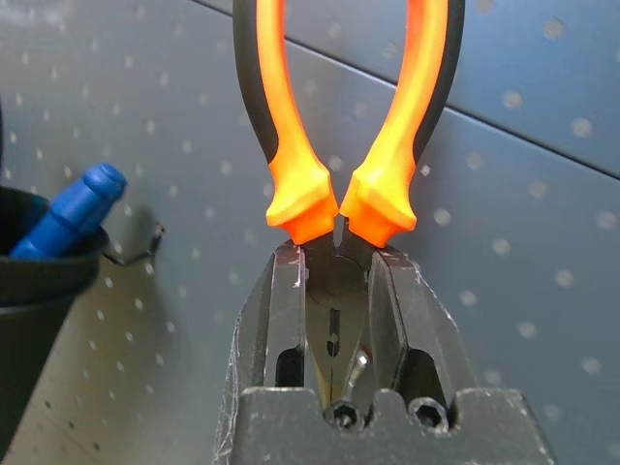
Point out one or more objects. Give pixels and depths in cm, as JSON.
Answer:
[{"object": "orange-and-black-handled pliers", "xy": [382, 187], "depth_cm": 9.5}]

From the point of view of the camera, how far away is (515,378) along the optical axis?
152mm

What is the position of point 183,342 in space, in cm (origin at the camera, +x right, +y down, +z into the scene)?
(-6.8, 6.3, 21.8)

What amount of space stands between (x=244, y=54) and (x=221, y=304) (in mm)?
143

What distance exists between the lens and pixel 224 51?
0.591 feet

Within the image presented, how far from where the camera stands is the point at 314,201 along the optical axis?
97 millimetres

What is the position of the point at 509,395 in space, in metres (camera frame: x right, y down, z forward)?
(0.034, 0.028, 0.064)

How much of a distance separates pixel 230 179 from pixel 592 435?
0.184 meters

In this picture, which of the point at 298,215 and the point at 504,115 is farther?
the point at 504,115

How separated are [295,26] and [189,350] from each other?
175mm

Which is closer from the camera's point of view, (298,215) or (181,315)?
(298,215)

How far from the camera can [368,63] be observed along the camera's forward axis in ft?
0.512

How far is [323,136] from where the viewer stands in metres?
0.168

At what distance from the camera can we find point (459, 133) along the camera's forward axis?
14.7cm

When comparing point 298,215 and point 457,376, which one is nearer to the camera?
point 457,376

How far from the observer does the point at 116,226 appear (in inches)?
8.72

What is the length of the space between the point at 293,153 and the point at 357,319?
2.18 inches

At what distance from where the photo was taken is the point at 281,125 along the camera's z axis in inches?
3.65
